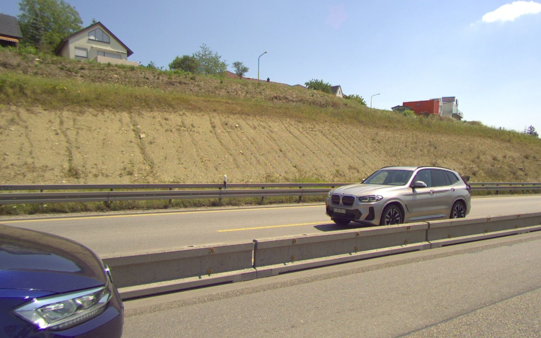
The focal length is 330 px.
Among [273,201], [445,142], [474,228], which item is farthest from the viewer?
[445,142]

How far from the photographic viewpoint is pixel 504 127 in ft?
187

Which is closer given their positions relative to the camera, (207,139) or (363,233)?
(363,233)

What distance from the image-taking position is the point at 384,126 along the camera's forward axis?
1399 inches

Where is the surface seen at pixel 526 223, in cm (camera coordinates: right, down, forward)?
(684, 141, 909)

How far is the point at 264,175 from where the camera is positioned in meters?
16.0

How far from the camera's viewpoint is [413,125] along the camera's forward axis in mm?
39014

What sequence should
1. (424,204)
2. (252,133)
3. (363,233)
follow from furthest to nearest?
(252,133) > (424,204) > (363,233)

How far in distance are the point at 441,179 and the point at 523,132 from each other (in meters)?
60.8

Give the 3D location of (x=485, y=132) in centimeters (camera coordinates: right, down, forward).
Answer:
(3133, -515, 4939)

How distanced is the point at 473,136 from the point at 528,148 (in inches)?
464

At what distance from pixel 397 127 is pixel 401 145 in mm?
5314

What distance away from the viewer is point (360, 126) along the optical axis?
32662 mm

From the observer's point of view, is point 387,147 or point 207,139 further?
point 387,147

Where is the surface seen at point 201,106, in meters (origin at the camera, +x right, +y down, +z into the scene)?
(-5.08, -4.40, 24.18)

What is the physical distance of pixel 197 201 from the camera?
1277cm

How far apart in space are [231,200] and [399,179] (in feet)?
21.0

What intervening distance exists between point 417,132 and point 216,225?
34373 mm

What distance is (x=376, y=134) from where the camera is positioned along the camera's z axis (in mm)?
32352

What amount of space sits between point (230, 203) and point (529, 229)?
9.38 metres

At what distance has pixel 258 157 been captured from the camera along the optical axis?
2095cm

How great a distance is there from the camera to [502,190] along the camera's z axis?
1002 inches

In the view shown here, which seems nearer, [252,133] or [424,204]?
[424,204]
